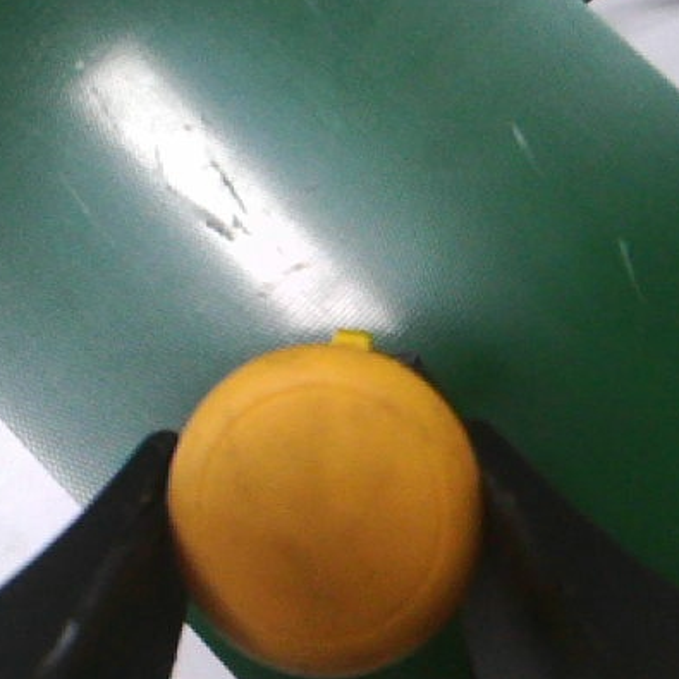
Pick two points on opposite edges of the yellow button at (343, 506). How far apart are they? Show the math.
Real size ≈ 3.5 cm
Endpoints: (178, 542), (479, 478)
Apparent size = √((479 - 178)² + (542 - 478)²) = 308 px
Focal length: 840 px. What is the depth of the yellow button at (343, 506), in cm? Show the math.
Depth = focal length · real size / apparent size = 840 · 3.5 / 308 = 9.5 cm
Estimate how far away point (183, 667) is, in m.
0.237
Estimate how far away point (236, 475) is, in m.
0.094
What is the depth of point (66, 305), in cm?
17.9
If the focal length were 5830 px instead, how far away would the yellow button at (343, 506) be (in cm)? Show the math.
Depth = focal length · real size / apparent size = 5830 · 3.5 / 308 = 66.2 cm
